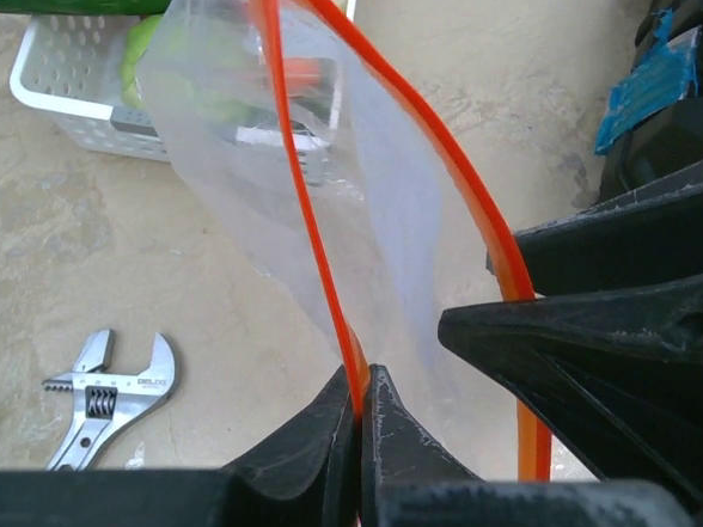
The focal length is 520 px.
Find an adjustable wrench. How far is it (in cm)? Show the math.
Position in the image: (115, 398)
Edge pixels: (74, 367), (125, 427)
Size in the image = sqrt((125 - 74)**2 + (427 - 367)**2) = 79 px
Actual size ~ 5.4 cm
Depth = focal length * actual size / size in the image = 520 * 5.4 / 79 = 35.5 cm
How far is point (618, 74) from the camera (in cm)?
50.6
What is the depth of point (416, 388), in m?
0.395
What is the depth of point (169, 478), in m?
0.033
